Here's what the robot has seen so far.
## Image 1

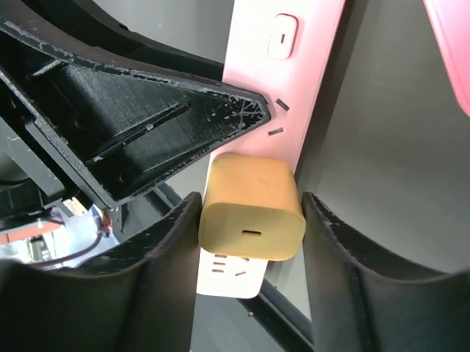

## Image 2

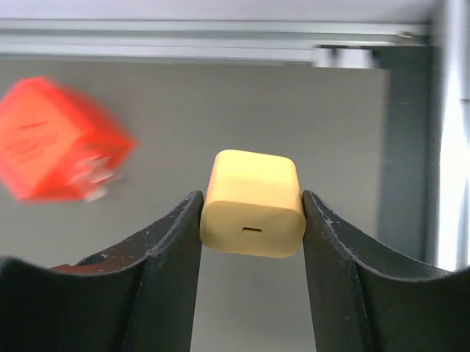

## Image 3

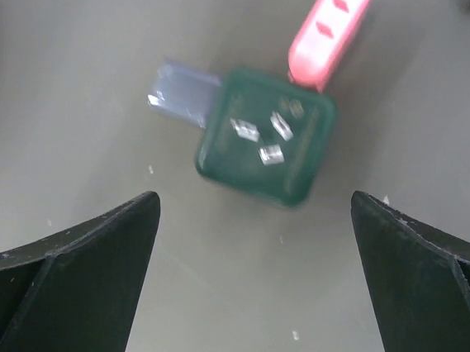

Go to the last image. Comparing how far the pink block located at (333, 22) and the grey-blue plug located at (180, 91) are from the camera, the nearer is the pink block.
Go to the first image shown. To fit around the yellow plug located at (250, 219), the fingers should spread 3.9 cm.
